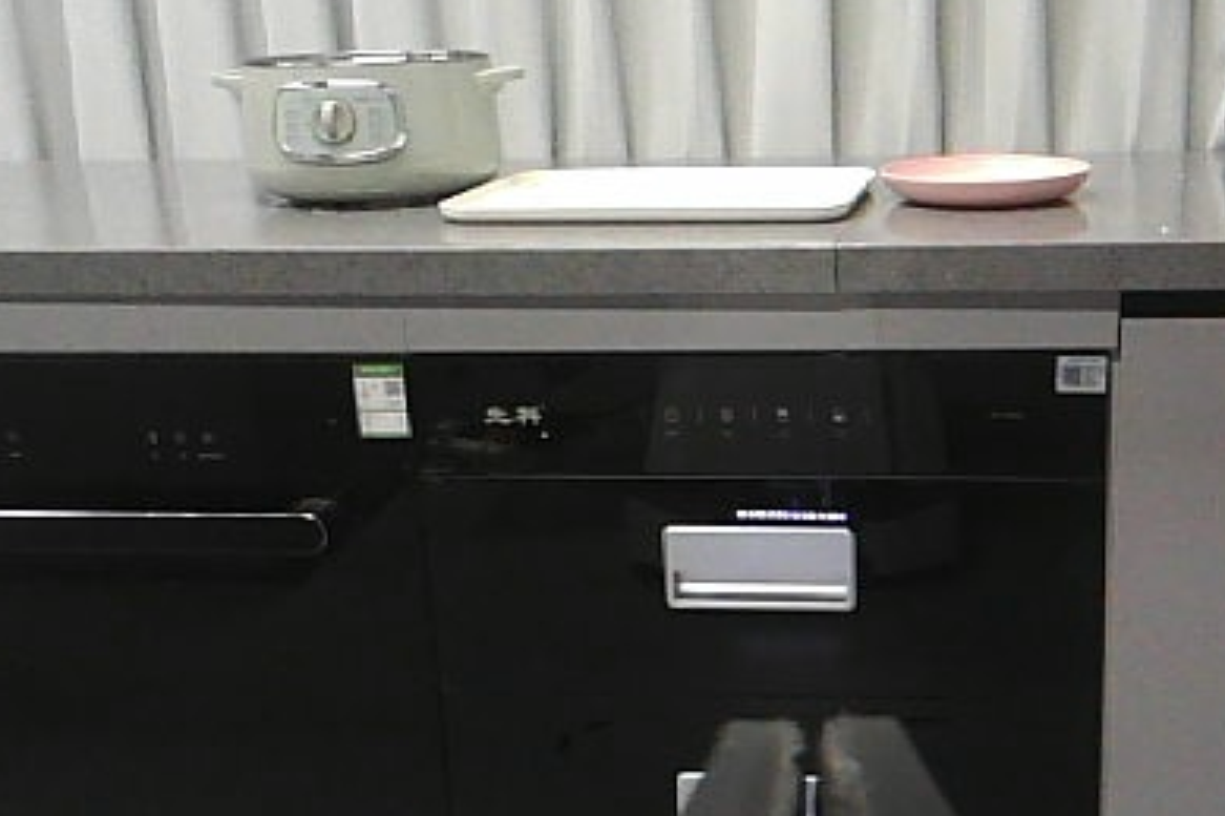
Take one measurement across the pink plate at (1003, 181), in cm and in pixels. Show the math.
Real size ≈ 18.0 cm
Endpoints: (886, 181), (1084, 181)
Size in pixels = 1084 − 886 = 198 px
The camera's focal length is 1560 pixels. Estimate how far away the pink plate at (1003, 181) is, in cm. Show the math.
Depth = focal length × real size ÷ size in pixels = 1560 × 18.0 ÷ 198 = 141.8 cm
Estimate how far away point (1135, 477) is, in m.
1.291
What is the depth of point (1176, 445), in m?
1.278
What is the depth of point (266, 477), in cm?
131.3
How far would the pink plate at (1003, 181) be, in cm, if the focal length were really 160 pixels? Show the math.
Depth = focal length × real size ÷ size in pixels = 160 × 18.0 ÷ 198 = 14.5 cm
